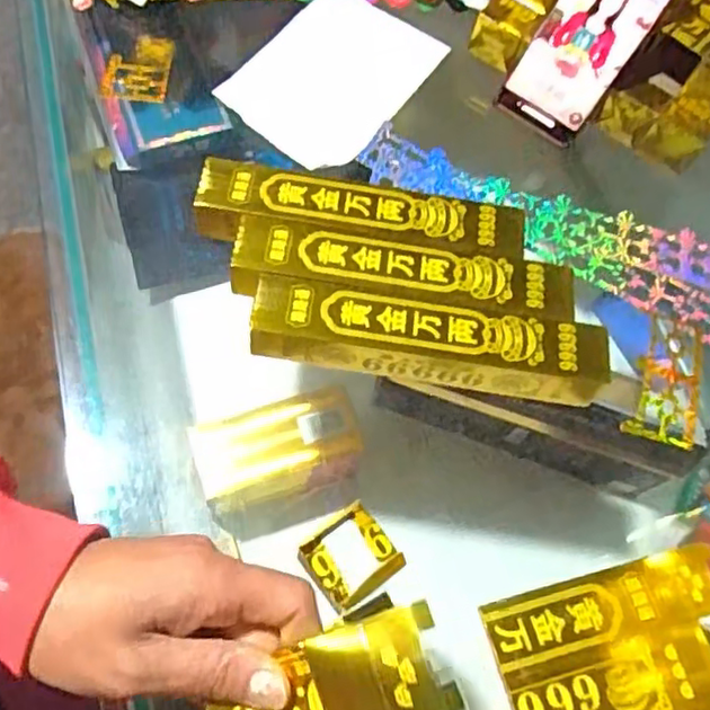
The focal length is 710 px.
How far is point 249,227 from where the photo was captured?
1.609 ft

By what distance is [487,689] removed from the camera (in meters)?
0.638

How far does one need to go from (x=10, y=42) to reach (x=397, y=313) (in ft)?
5.580

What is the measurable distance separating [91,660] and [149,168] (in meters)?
0.560

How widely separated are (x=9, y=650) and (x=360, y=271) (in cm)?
30.2

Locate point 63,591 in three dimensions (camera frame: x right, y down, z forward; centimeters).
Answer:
(-11.1, 8.9, 27.0)

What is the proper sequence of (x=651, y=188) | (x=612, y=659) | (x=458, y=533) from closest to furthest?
(x=612, y=659), (x=458, y=533), (x=651, y=188)

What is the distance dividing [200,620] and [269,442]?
35.5 cm

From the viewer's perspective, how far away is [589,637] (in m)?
0.438

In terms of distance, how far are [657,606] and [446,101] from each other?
465 mm

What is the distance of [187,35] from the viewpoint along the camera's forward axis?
2.514ft

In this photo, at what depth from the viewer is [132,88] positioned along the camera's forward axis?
1.908 ft

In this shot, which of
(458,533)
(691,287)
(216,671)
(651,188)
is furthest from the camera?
(651,188)

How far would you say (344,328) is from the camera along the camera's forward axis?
1.517ft

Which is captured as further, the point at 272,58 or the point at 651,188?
the point at 651,188

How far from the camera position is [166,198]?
0.720m

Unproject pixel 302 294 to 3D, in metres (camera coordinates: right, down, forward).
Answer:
(-0.035, -0.040, 0.469)

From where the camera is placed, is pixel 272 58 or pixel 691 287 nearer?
pixel 691 287

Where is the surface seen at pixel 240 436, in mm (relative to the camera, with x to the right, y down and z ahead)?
(-101, 71, 630)

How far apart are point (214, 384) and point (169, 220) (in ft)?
0.682

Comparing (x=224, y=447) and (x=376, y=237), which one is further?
(x=224, y=447)

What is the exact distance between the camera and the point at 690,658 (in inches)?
17.37

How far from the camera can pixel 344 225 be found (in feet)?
1.620
